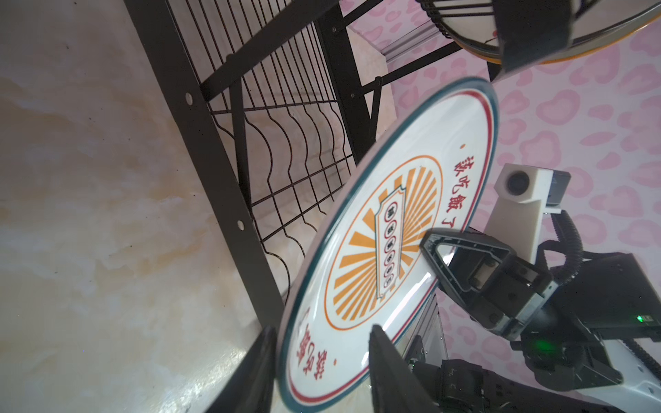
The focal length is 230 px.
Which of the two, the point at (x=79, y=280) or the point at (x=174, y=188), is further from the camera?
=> point at (x=174, y=188)
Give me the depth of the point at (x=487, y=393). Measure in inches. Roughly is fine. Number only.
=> 16
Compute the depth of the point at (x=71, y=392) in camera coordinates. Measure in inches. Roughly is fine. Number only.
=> 6
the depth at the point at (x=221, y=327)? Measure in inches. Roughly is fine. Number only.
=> 9
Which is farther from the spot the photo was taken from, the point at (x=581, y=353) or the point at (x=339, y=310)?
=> point at (x=581, y=353)
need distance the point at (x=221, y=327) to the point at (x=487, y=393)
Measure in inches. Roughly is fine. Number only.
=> 19
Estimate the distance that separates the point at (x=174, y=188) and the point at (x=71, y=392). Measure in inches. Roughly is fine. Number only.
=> 6
